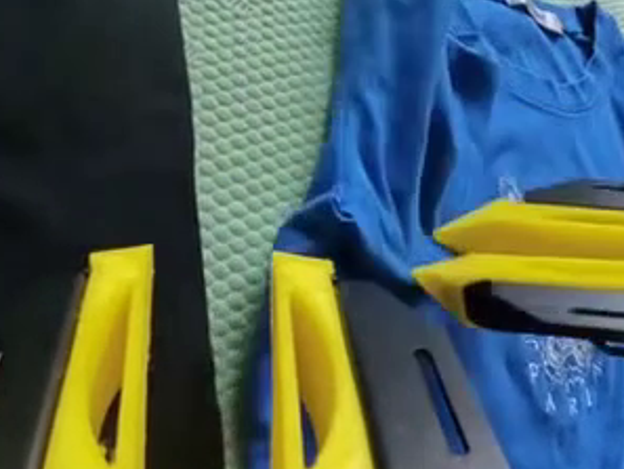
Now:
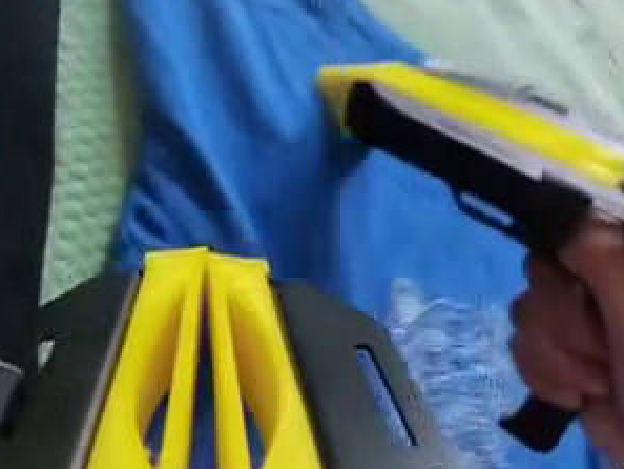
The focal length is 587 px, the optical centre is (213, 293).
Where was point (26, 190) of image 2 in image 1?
[175, 123]
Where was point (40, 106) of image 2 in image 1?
[175, 54]
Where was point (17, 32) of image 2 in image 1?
out of view
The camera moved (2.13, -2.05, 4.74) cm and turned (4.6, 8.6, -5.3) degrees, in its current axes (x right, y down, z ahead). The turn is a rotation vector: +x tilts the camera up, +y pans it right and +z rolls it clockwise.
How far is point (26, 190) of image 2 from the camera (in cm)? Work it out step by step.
In image 1: (175, 123)
Lens distortion: too large to triangulate
Depth ≈ 21.8 cm
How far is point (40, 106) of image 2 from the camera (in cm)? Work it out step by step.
In image 1: (175, 54)
Lens distortion: too large to triangulate
Depth ≈ 23.1 cm
